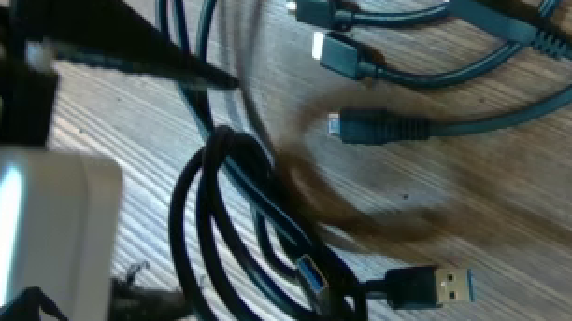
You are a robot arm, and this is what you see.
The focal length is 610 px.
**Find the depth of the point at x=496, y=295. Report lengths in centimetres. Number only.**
23.9

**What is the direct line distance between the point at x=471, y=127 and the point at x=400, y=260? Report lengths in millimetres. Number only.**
69

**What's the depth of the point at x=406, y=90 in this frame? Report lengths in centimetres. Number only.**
24.6

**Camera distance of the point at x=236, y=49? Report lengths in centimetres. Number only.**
29.6

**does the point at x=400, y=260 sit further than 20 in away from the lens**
no

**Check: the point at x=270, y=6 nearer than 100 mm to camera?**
no

